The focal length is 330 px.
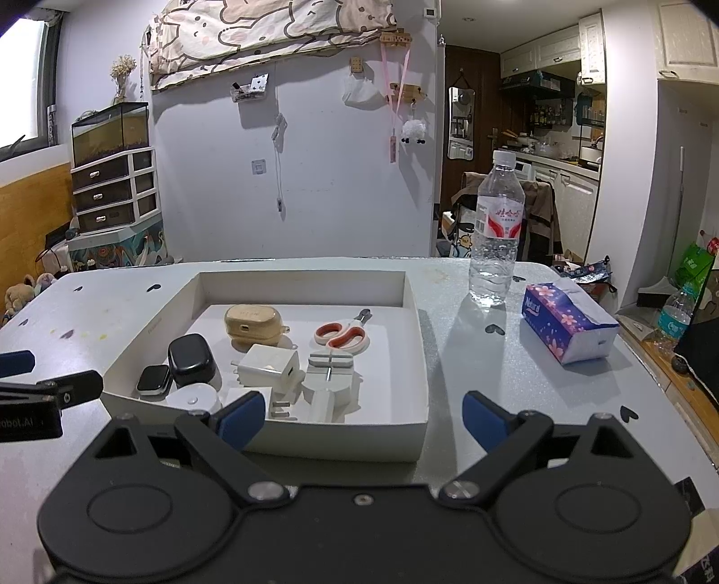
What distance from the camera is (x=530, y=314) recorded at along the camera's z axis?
0.42 metres

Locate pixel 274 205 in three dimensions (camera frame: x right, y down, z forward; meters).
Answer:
(-0.354, -0.406, 1.212)

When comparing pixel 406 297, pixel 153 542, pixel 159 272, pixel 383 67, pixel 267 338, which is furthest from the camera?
pixel 383 67

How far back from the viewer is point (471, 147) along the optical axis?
115.62 inches

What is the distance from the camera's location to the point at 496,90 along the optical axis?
258.6cm

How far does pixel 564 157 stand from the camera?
2259mm

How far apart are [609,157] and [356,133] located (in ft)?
4.55

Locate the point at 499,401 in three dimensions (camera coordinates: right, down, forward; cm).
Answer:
(13.4, 9.1, 31.0)

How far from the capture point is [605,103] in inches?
49.54

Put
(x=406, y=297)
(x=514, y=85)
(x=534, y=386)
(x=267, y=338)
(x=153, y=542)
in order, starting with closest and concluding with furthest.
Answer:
(x=153, y=542)
(x=534, y=386)
(x=267, y=338)
(x=406, y=297)
(x=514, y=85)

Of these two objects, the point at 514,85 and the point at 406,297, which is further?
the point at 514,85

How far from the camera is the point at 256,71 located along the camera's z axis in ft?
3.07

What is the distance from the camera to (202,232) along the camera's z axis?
125.0cm

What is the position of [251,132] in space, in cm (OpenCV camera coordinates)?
(-42.7, -66.4, 106.5)

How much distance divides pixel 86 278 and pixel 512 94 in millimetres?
3585

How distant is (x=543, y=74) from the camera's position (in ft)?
6.30

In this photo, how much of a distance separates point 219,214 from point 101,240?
1.643 feet

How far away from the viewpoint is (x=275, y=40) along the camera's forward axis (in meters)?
0.84

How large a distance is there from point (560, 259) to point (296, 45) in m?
1.42

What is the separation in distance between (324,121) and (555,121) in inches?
98.32

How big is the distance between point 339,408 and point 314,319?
0.17 metres

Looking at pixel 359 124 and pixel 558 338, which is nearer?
pixel 558 338
